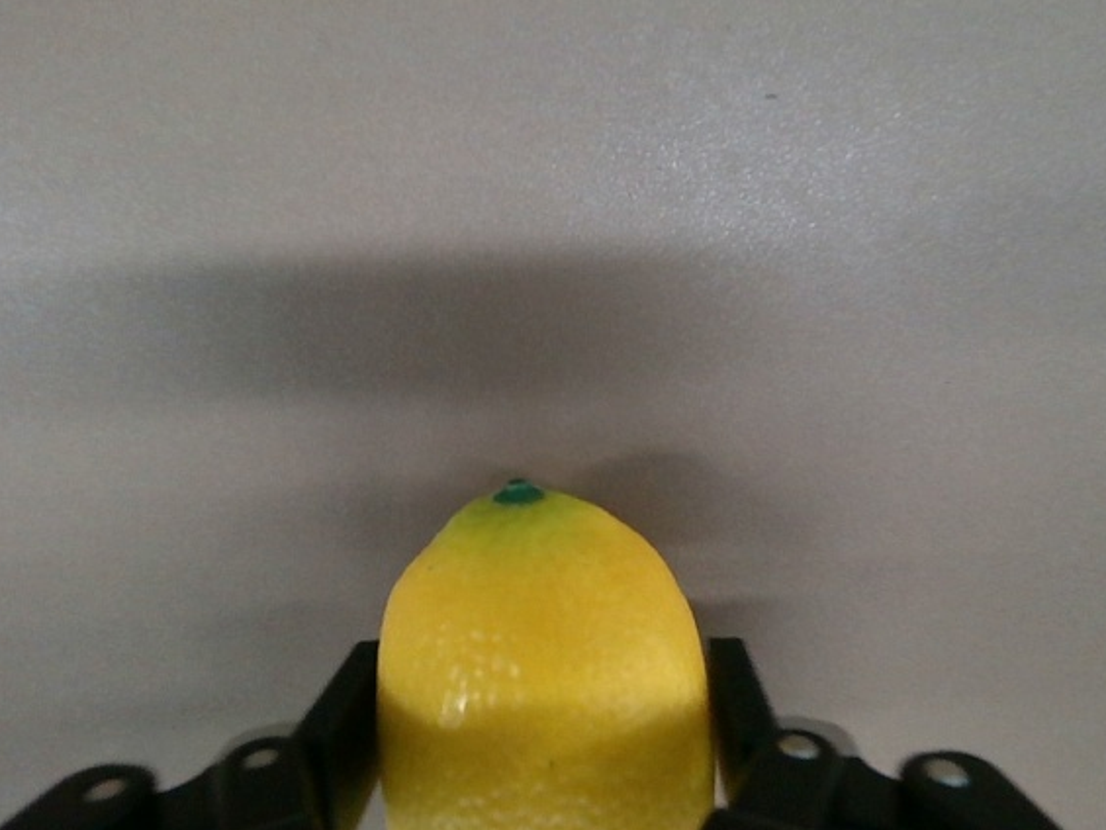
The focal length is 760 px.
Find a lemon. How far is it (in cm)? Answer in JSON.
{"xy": [545, 735], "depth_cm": 10.7}
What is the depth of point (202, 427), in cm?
15.1
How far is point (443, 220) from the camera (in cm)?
14.4
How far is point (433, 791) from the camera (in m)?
0.110
